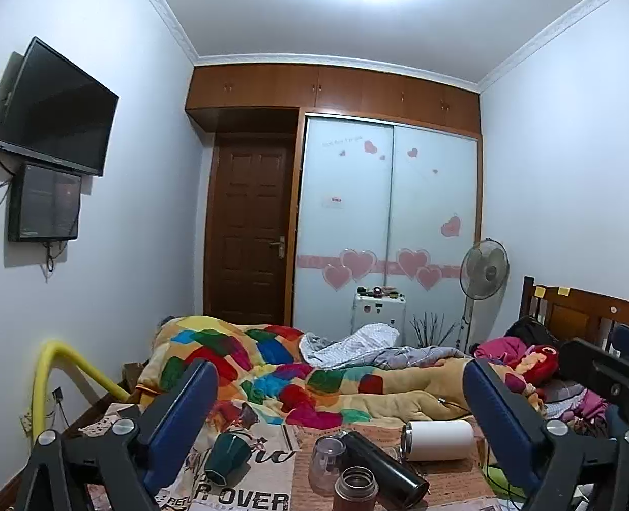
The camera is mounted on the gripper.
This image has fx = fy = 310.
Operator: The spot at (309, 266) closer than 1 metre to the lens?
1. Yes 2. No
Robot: 2
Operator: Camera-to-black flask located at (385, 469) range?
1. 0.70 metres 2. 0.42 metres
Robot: 2
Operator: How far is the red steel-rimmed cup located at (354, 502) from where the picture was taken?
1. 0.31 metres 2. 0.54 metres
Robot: 1
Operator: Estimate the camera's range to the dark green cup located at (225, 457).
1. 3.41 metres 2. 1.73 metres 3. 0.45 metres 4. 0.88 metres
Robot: 3
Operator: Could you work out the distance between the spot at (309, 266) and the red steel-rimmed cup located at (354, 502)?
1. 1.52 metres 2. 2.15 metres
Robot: 2
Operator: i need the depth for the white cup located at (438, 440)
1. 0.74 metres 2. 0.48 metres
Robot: 2
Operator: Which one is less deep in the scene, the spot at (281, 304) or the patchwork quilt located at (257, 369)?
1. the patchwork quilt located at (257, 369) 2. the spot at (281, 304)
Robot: 1
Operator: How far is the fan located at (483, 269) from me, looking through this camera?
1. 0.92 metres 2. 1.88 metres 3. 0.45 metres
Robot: 2
